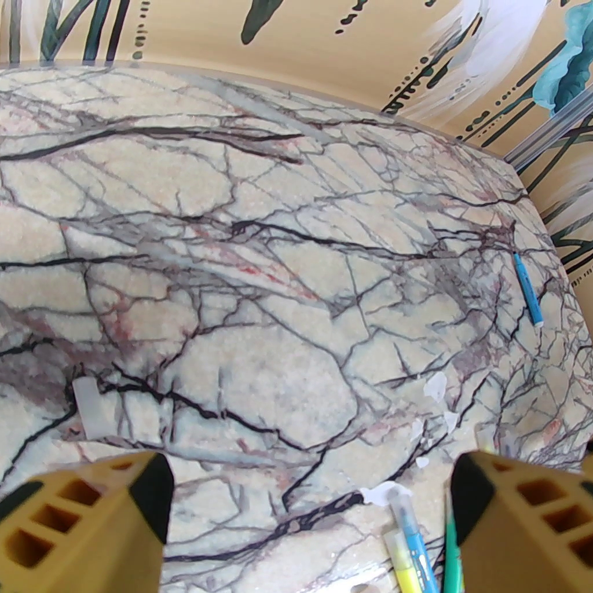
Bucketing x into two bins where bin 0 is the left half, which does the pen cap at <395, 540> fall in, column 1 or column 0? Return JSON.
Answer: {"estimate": "column 1"}
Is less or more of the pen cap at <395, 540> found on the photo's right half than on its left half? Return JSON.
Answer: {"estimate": "more"}
